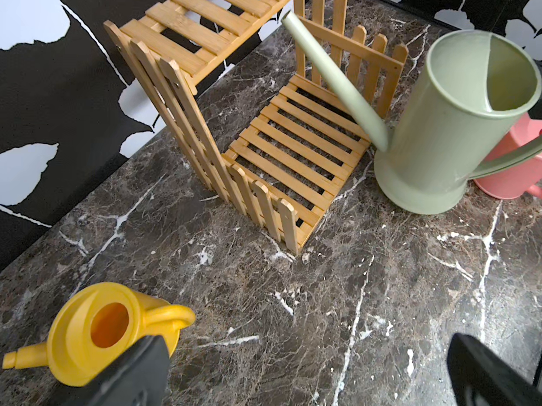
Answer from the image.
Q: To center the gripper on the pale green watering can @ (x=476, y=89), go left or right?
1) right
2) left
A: 1
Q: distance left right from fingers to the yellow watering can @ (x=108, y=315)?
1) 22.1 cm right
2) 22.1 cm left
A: 2
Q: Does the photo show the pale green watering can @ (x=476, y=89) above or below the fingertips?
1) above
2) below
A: 1
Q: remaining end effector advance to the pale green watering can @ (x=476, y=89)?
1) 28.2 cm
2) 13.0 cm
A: 1
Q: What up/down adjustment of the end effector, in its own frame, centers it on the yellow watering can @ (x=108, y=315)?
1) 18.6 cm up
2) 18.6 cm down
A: 2
